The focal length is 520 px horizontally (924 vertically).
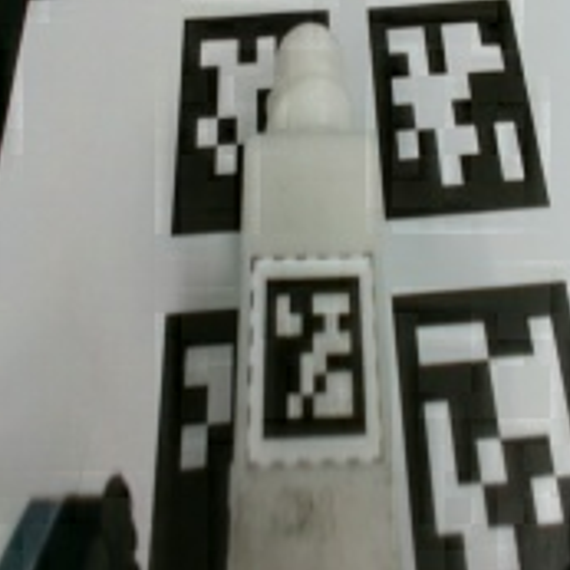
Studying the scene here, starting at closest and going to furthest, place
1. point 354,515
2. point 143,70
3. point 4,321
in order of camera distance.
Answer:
1. point 354,515
2. point 4,321
3. point 143,70

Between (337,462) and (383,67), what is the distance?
93 millimetres

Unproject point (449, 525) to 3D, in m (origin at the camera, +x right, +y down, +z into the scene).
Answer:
(0.039, 0.032, 0.123)

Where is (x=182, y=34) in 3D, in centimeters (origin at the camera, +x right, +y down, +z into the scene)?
(-3.4, -4.7, 17.4)

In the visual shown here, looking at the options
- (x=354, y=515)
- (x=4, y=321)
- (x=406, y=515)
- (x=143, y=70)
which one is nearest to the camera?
(x=354, y=515)

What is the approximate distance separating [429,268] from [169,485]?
7.6 cm

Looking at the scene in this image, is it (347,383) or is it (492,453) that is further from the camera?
(492,453)

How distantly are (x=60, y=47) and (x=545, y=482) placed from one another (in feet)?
0.530

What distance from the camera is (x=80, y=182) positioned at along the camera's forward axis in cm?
15.8

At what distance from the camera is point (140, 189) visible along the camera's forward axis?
0.512ft

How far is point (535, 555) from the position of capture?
0.120 metres

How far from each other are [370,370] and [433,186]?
6.2 cm

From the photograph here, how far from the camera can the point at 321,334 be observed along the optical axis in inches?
4.13

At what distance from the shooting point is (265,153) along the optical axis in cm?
11.9

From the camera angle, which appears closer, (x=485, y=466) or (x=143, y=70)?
(x=485, y=466)

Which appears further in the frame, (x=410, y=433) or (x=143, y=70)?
(x=143, y=70)

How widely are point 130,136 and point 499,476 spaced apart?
0.387ft

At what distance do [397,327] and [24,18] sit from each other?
0.136 m

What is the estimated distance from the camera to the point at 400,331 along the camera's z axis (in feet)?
0.453

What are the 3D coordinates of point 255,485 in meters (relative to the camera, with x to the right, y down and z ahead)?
(-0.005, 0.021, 0.096)

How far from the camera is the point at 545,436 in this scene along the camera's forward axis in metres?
0.128

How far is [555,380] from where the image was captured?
132mm

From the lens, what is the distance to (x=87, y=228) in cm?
15.3
